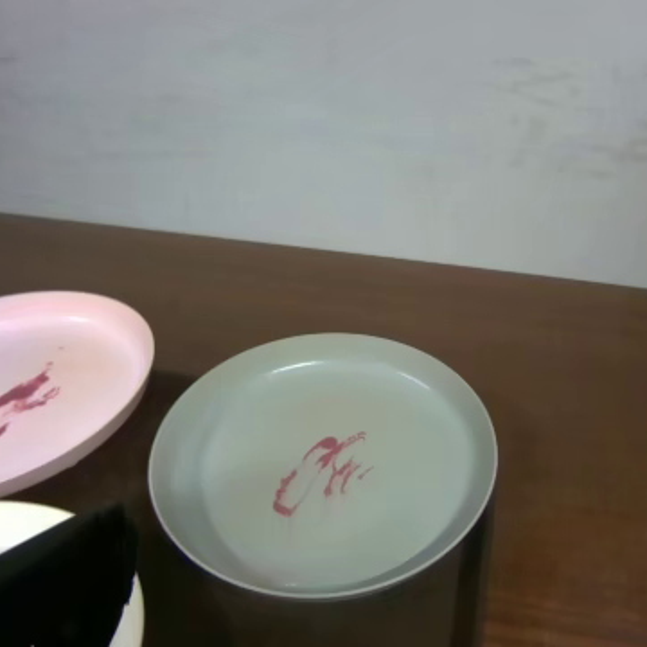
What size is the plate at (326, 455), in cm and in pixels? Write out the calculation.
Real span ≈ 18.5 cm
Opposite edges: (150, 467), (495, 467)
Apparent span = 495 - 150 = 345 px
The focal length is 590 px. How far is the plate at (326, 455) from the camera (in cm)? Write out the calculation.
Depth = focal length · real span / apparent span = 590 · 18.5 / 345 = 31.6 cm
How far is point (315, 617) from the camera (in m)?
0.27
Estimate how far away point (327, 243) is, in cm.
64.7
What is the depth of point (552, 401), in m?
0.42
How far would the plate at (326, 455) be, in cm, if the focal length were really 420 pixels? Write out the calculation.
Depth = focal length · real span / apparent span = 420 · 18.5 / 345 = 22.5 cm
